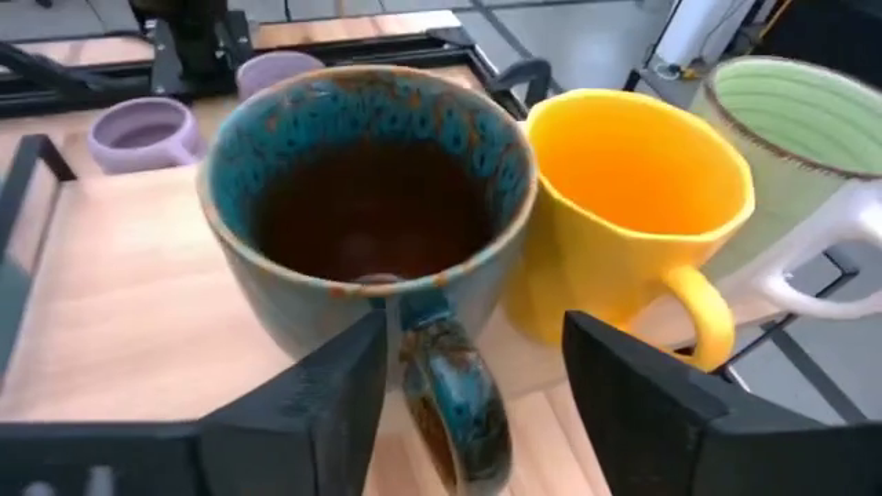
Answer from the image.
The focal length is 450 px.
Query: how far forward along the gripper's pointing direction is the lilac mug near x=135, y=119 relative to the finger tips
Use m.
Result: 0.309 m
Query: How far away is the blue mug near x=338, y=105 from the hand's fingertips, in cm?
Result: 9.9 cm
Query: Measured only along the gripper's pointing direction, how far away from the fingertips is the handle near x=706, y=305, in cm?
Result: 3.0 cm
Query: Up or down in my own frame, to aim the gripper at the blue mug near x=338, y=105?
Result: Up
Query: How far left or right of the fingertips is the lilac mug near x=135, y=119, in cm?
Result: 27.7 cm left
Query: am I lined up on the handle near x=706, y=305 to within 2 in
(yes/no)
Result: No
